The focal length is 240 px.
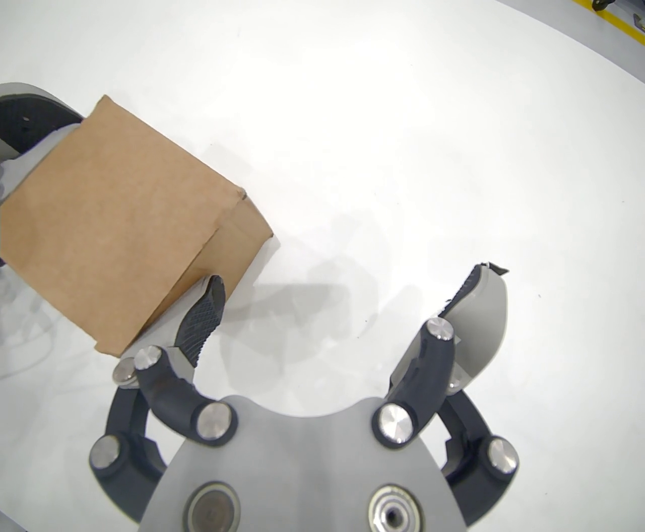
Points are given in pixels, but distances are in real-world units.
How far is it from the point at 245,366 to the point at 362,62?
254 mm

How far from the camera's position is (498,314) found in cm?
7.3

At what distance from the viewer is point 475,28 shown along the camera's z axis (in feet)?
0.638

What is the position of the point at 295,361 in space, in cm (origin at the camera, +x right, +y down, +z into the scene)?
(-1.1, 7.5, 16.9)

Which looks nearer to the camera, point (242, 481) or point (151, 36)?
point (242, 481)

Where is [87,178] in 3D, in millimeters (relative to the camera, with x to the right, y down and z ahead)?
(-88, -30, 92)

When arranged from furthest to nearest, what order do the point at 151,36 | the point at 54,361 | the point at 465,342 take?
1. the point at 151,36
2. the point at 54,361
3. the point at 465,342

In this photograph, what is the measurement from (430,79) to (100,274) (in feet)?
0.834

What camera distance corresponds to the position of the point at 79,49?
19.7 cm

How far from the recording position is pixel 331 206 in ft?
0.587

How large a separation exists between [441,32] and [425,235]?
18.3 cm

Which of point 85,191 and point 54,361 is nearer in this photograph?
point 85,191

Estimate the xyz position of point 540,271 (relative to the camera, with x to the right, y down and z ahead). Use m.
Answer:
(0.177, 0.013, 0.171)

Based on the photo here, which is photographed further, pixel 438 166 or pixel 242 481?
pixel 438 166

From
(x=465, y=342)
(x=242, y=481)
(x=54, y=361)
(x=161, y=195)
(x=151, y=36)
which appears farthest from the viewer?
(x=151, y=36)

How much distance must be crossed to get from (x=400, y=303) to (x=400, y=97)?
162 mm

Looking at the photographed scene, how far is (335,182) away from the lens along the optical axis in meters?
0.181

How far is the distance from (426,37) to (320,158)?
148 millimetres

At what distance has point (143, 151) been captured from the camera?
95 millimetres

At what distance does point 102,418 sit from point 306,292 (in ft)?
0.580

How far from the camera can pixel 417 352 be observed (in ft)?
0.240

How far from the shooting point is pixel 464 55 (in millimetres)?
191

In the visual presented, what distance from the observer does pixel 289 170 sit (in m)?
0.182
